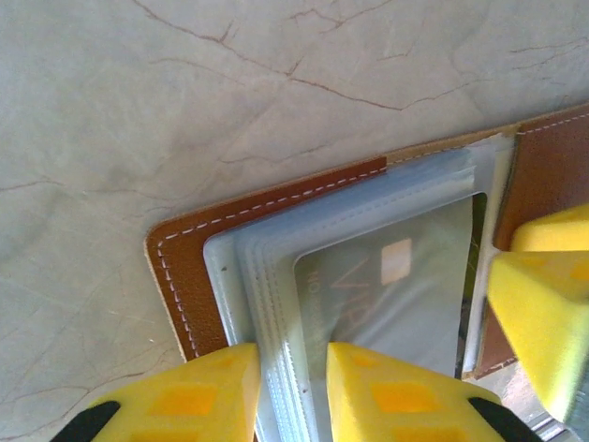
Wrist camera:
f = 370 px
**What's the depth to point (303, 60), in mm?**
73 millimeters, roughly.

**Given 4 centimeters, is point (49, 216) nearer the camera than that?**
nope

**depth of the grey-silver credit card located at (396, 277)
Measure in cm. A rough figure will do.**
Somewhere near 9 centimeters.

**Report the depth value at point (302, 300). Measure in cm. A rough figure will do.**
Maybe 8 centimeters.

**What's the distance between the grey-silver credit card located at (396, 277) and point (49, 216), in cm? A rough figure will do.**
8 centimeters

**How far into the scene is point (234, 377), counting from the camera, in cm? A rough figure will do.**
Its depth is about 7 centimeters.

